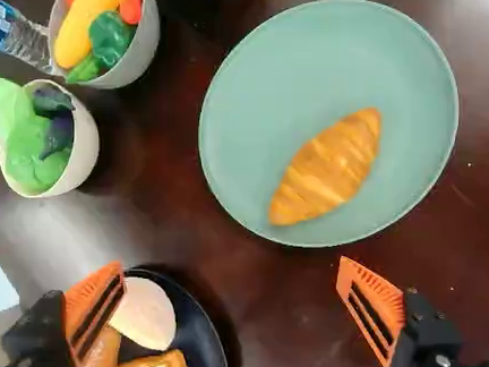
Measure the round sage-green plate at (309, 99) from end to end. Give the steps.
Real size ~ 25.6 cm
Endpoints: (256, 27), (398, 217)
Size in the image = sqrt((398 - 256)**2 + (217 - 27)**2) = 237 px
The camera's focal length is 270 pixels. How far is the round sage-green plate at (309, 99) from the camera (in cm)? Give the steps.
Distance from the camera = focal length * real size / size in the image = 270 * 25.6 / 237 = 29.2 cm
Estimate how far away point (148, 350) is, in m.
0.37
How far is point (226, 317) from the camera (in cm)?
33.0
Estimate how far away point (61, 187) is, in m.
0.37
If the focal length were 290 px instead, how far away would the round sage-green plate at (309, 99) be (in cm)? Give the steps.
Distance from the camera = focal length * real size / size in the image = 290 * 25.6 / 237 = 31.3 cm
